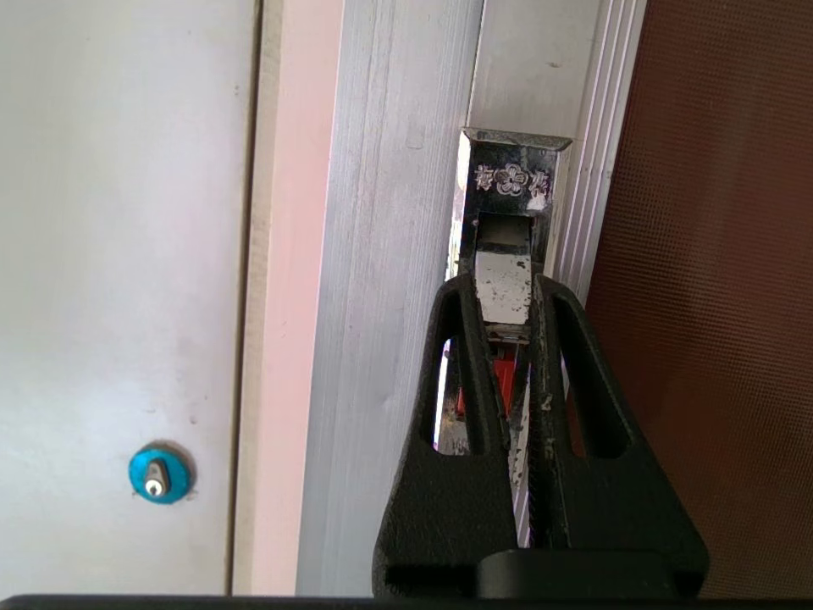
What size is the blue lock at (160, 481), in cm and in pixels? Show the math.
Physical size ≈ 4.9 cm
Edge pixels: (160, 446), (160, 503)
Size in pixels = 503 − 446 = 57 px
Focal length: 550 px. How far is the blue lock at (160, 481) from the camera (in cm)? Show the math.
Distance = focal length × physical size ÷ size in pixels = 550 × 4.9 ÷ 57 = 47.3 cm
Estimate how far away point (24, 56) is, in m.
0.387
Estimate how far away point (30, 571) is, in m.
0.480
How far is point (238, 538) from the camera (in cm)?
46.4
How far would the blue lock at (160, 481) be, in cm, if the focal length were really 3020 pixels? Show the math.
Distance = focal length × physical size ÷ size in pixels = 3020 × 4.9 ÷ 57 = 259.6 cm
